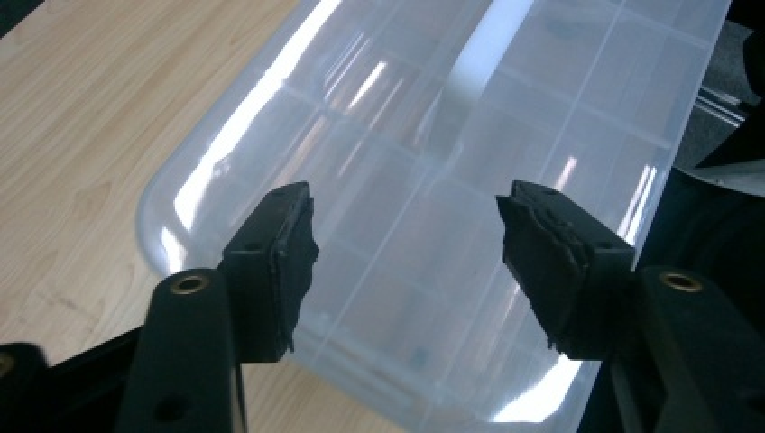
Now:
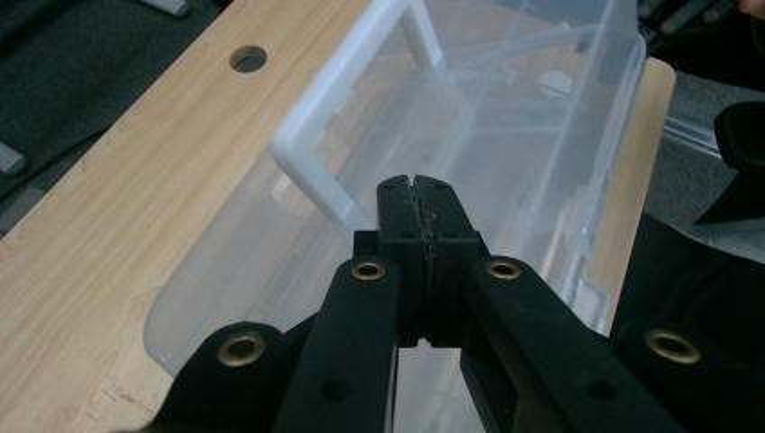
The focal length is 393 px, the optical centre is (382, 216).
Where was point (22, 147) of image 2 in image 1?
out of view
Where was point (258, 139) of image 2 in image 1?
[235, 26]
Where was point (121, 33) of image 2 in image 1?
out of view
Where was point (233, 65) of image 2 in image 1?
out of view
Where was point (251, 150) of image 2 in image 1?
[226, 37]
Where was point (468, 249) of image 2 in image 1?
on the gripper
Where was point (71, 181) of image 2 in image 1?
[0, 52]
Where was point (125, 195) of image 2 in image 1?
[70, 76]
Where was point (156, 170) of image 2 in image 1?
[109, 50]
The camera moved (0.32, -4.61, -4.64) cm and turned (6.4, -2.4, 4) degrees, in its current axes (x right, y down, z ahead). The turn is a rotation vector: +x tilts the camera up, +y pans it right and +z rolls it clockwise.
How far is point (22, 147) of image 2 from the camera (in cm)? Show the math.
In image 1: out of view, so can't triangulate
Depth by eye ≈ 122.4 cm
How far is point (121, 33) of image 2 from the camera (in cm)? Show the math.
In image 1: out of view, so can't triangulate
Depth by eye ≈ 142.4 cm
